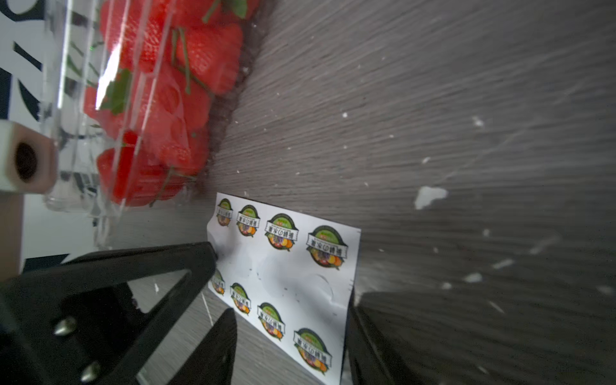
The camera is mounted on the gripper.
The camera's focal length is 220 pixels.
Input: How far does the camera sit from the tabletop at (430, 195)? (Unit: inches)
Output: 3
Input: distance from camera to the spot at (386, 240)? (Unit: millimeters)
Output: 88
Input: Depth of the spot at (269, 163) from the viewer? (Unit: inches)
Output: 5
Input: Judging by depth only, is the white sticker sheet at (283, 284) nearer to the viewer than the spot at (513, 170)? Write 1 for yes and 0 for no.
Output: 0
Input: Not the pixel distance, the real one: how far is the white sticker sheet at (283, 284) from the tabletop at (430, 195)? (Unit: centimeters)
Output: 8
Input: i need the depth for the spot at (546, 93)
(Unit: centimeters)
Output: 6
